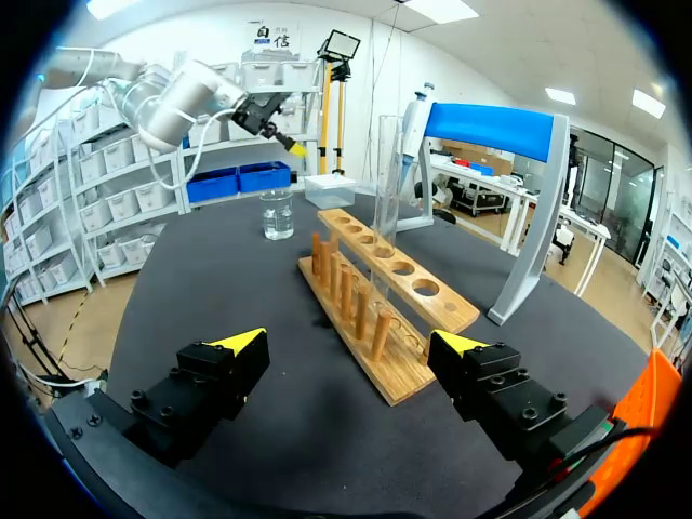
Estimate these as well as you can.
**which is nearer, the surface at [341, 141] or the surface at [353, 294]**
The surface at [353, 294] is closer.

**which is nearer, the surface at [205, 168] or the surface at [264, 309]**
The surface at [264, 309] is closer.

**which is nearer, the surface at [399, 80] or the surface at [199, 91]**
The surface at [199, 91] is closer.

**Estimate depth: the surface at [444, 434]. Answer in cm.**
12.9 cm from the camera.

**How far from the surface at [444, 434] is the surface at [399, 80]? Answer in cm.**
Estimated: 323.9 cm.

